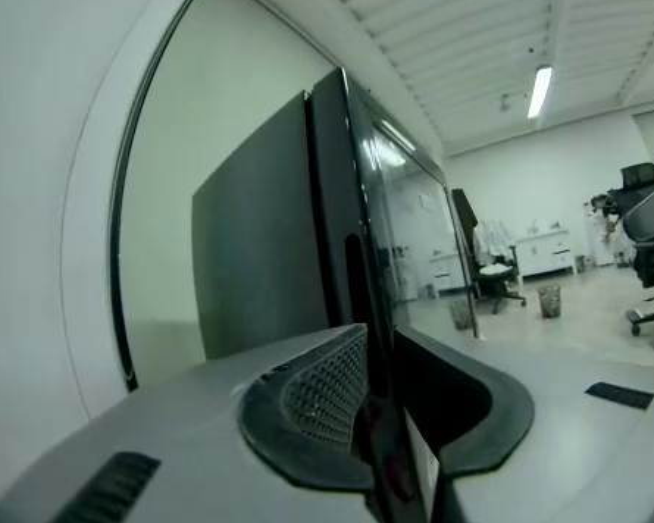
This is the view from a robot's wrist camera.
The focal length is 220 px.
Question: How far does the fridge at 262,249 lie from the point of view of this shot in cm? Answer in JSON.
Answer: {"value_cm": 21.1}

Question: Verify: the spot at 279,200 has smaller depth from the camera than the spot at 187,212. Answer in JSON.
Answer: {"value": true}

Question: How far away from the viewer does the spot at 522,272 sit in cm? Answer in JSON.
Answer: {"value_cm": 283.4}

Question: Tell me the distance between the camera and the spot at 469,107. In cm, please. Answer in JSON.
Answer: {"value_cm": 240.2}

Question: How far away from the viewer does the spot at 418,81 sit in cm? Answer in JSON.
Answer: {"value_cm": 201.0}

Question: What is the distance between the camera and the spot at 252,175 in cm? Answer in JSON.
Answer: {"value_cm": 22.8}

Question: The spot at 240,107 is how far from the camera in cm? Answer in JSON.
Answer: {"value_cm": 85.8}

